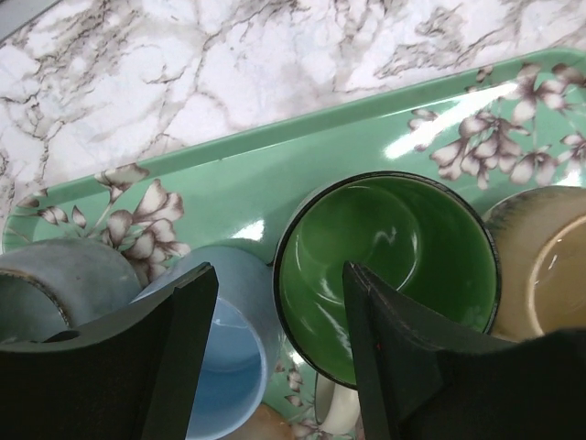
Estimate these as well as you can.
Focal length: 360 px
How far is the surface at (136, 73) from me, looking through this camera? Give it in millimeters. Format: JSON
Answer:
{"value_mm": 264}
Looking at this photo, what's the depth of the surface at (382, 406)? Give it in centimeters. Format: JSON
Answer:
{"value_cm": 8.6}
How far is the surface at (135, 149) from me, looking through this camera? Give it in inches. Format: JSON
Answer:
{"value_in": 10.7}
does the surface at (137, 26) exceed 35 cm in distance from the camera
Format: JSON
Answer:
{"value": false}
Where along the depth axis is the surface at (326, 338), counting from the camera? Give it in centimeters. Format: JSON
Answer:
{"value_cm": 19.3}
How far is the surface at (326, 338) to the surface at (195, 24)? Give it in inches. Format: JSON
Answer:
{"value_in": 9.2}
